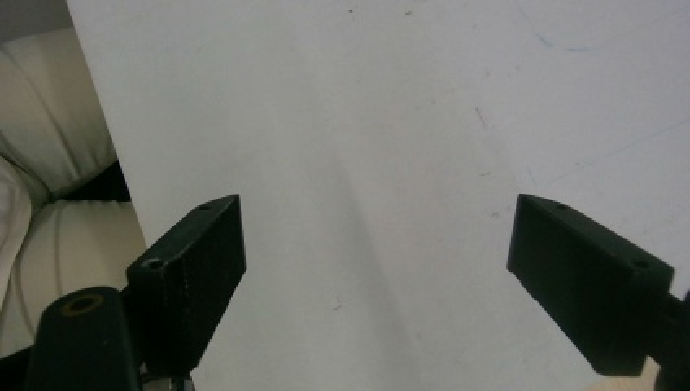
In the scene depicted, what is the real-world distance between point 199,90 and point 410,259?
182 mm

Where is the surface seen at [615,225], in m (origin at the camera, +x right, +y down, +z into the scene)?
(0.175, 0.020, 0.226)

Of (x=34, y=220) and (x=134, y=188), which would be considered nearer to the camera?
(x=134, y=188)

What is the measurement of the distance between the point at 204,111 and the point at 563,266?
227 millimetres

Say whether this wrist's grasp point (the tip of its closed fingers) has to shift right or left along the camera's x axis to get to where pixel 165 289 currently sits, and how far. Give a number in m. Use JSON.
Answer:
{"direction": "left", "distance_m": 0.042}

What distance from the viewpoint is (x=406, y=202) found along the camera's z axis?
22.9cm

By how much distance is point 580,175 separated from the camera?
0.758ft

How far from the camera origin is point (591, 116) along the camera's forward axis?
23.7 centimetres

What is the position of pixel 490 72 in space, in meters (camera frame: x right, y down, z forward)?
(0.101, -0.084, 0.242)

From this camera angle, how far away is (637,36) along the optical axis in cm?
24.5

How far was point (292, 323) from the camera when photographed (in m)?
0.218

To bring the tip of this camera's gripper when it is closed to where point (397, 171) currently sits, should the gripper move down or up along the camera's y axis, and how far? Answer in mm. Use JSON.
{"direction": "up", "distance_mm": 22}

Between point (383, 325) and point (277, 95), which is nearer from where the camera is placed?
point (383, 325)

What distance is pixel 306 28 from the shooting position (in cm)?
24.8

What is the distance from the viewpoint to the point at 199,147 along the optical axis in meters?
0.236

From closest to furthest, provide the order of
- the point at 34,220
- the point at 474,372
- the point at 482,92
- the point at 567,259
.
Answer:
the point at 567,259 < the point at 474,372 < the point at 482,92 < the point at 34,220

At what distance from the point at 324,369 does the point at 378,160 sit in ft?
0.439

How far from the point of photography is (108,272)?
34.0 cm

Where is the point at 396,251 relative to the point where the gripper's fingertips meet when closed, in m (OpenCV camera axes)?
(0.024, 0.029, 0.112)

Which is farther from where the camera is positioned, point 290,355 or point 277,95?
point 277,95

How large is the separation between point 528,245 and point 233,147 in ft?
0.631

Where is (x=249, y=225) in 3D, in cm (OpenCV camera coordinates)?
(-6.1, 2.0, 22.7)

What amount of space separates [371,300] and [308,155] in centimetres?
10.1

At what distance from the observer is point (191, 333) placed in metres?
0.071

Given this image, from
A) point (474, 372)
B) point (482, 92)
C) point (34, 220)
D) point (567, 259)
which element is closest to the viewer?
point (567, 259)

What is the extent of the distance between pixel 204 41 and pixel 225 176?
99 mm

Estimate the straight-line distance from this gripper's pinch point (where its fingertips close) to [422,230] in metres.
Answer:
0.122
